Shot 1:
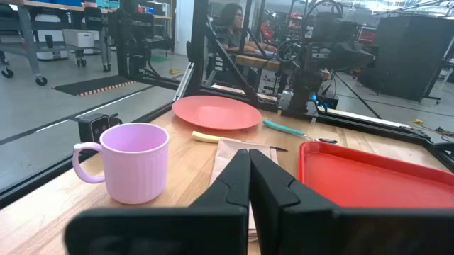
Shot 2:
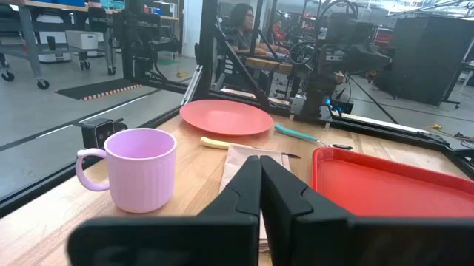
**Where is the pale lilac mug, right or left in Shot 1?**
left

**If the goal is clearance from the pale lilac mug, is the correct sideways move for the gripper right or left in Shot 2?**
right

